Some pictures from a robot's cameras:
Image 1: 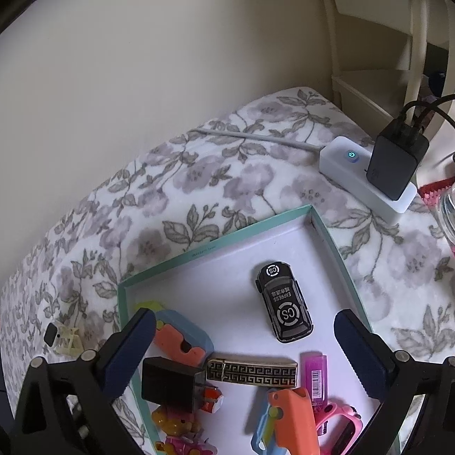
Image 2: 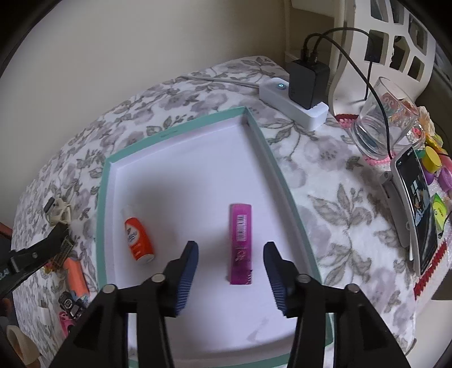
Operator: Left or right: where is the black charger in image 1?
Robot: right
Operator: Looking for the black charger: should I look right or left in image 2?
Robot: right
